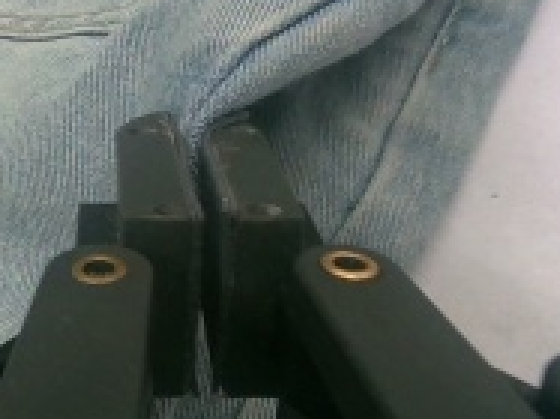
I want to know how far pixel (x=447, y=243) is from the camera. Roughly 15.2 centimetres
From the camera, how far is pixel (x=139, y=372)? Roughly 5.8 centimetres
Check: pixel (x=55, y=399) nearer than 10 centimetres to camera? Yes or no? Yes
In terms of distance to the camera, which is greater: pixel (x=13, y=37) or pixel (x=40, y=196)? Pixel (x=13, y=37)
